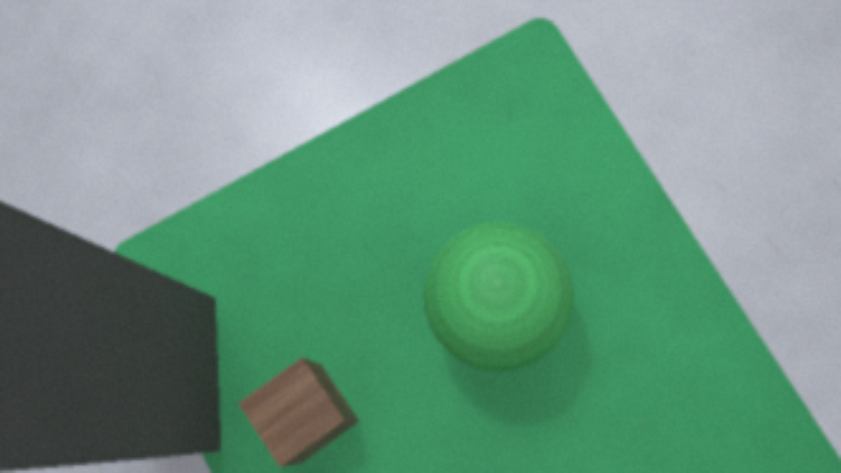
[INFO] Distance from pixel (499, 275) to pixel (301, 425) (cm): 9.4 centimeters
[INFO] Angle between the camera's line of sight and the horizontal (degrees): 73°
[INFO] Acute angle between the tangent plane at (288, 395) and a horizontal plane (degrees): 0°
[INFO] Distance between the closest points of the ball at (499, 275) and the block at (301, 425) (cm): 4.5 centimeters
